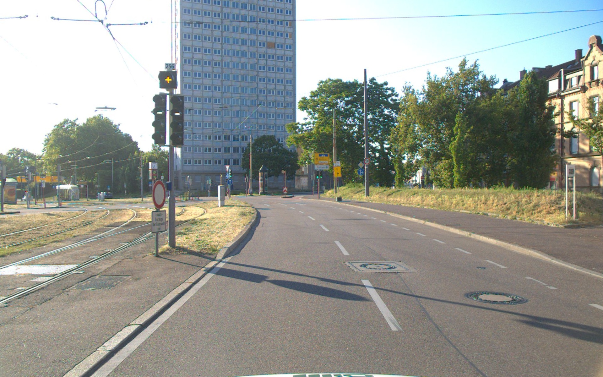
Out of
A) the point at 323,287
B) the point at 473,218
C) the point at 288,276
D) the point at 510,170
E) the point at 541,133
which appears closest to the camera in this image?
the point at 323,287

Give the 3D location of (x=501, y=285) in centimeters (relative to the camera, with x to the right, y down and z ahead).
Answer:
(311, 152, 811)

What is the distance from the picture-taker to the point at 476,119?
43.8 m

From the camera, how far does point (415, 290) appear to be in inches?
303

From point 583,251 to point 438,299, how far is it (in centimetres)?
634

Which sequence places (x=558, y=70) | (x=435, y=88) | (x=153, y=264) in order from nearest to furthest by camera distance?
(x=153, y=264), (x=435, y=88), (x=558, y=70)

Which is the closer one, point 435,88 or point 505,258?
point 505,258

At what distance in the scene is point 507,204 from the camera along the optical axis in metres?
23.0

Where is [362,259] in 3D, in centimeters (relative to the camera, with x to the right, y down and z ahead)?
(122, 151, 1094)

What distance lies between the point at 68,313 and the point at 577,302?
6663 millimetres

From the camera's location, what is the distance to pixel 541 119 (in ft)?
136

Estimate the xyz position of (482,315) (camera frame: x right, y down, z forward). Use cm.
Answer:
(212, 150, 612)

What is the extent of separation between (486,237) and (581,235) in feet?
10.4

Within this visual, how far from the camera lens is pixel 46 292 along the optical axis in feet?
24.5

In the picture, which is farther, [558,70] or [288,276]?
[558,70]

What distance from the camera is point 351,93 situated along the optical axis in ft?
251

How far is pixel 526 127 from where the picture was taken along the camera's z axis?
42378 millimetres

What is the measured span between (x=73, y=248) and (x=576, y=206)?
17269mm

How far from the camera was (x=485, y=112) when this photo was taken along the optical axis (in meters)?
43.3

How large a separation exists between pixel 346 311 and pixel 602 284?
469cm

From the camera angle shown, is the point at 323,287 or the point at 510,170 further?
the point at 510,170

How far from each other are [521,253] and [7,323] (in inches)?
414

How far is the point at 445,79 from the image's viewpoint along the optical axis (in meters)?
49.8
